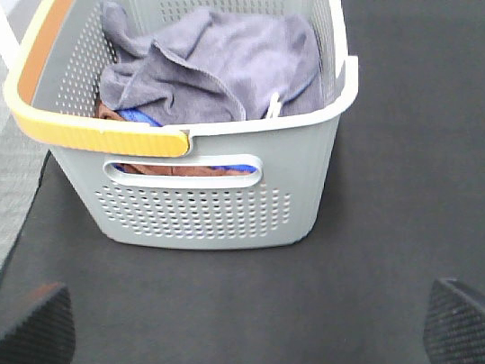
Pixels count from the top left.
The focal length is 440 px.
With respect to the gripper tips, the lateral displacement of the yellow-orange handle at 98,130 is 10 centimeters to the left.
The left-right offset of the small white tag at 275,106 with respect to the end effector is 3 centimeters to the right.
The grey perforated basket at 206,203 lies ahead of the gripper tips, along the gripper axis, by 25 centimeters.
